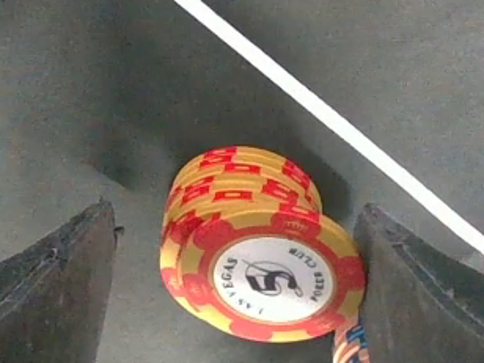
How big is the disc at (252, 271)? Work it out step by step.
Real size ≈ 4.0 cm
Opposite edges: (177, 268), (364, 277)
Size in the image = √((364 − 177)² + (277 − 268)²) = 187 px
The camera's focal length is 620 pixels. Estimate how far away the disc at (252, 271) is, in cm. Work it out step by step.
Depth = focal length × real size ÷ size in the image = 620 × 4.0 ÷ 187 = 13.3 cm
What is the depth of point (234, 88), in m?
0.142
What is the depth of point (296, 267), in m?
0.130
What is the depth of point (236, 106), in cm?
14.5
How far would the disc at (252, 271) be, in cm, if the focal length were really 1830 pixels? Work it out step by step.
Depth = focal length × real size ÷ size in the image = 1830 × 4.0 ÷ 187 = 39.1 cm
